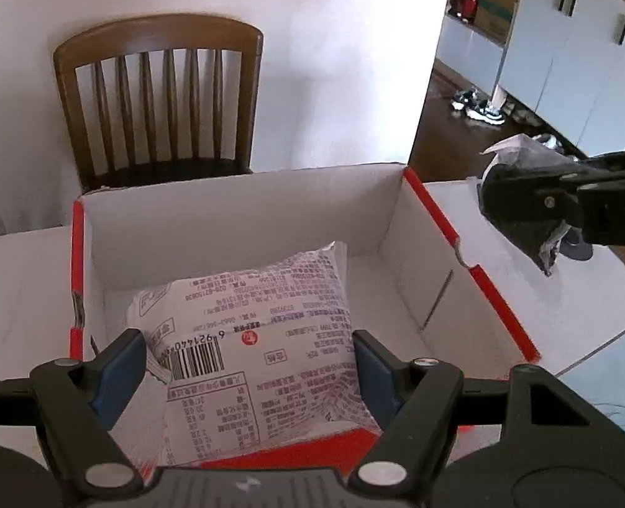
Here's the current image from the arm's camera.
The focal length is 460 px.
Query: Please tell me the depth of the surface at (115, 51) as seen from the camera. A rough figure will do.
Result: 85 centimetres
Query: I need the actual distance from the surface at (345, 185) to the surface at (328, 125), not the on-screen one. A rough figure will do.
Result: 83 centimetres
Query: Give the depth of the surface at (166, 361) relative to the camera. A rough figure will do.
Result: 13 centimetres
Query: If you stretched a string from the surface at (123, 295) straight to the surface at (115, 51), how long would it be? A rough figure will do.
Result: 70 centimetres
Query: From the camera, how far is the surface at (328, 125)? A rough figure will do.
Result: 118 centimetres
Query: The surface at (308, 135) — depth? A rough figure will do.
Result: 118 centimetres
